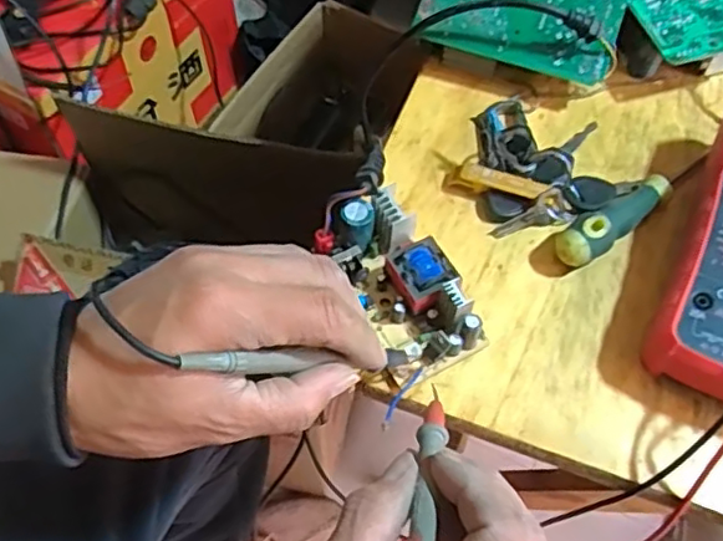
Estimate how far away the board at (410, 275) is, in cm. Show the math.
Opposite edges: (347, 190), (447, 369)
True size: about 10.8 cm
Apparent size = sqrt((447 - 347)^2 + (369 - 190)^2) = 205 px
Focal length: about 710 px
Distance from the camera = focal length * true size / apparent size = 710 * 10.8 / 205 = 37.4 cm
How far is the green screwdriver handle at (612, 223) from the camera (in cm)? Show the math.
Opposite edges: (555, 257), (671, 189)
True size: about 7.6 cm
Apparent size = sqrt((671 - 555)^2 + (257 - 189)^2) = 134 px
Distance from the camera = focal length * true size / apparent size = 710 * 7.6 / 134 = 40.3 cm
